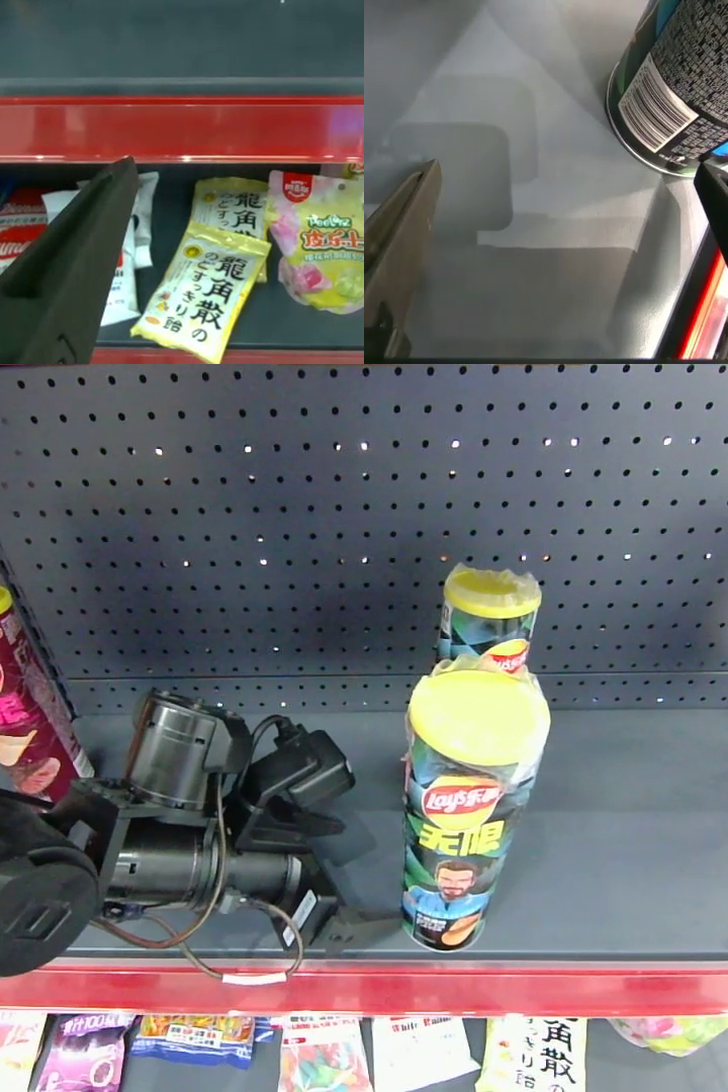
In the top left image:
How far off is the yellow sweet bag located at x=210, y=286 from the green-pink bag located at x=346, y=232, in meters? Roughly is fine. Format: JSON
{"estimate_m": 0.22}
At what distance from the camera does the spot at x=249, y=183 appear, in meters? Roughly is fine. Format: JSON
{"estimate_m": 0.72}
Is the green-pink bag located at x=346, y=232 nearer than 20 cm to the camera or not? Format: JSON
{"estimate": false}
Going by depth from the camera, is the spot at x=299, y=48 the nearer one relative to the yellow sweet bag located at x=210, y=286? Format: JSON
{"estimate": true}
